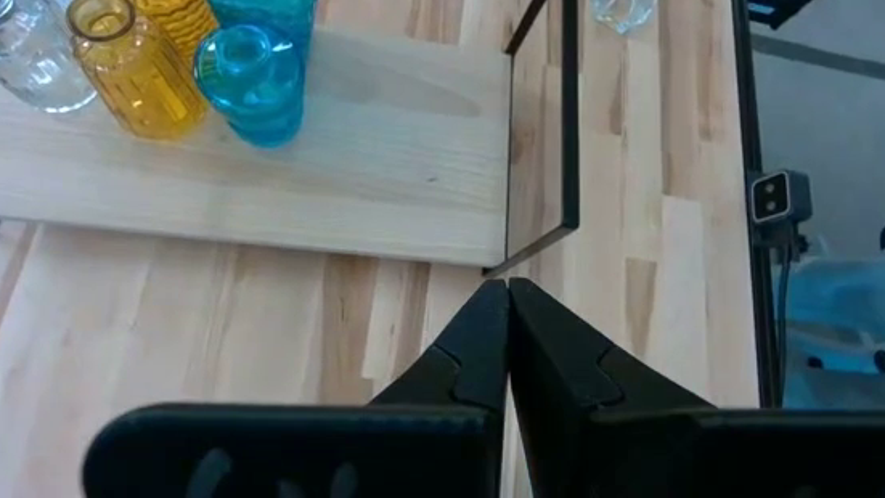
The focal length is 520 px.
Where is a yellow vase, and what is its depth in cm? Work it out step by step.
Position in the image: (134, 65)
Endpoints: (97, 88), (169, 40)
Size in pixels = sqrt((169 - 97)^2 + (88 - 40)^2) = 87 px
Real size ≈ 5.5 cm
Distance = focal length * real size / size in pixels = 520 * 5.5 / 87 = 32.9 cm
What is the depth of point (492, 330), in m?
0.08
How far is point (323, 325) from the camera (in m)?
0.42
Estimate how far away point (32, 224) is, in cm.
36.8
